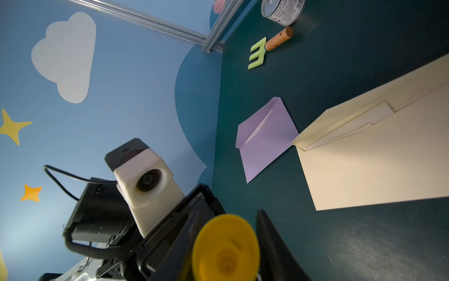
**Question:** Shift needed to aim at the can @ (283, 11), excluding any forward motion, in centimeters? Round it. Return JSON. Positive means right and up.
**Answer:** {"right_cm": 11, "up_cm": 15}

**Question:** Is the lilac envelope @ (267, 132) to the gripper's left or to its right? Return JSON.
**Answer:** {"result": "right"}

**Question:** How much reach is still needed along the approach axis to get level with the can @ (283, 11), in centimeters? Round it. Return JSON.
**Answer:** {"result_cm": 34}

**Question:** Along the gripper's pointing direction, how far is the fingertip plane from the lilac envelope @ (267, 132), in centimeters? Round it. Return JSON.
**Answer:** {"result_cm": 30}

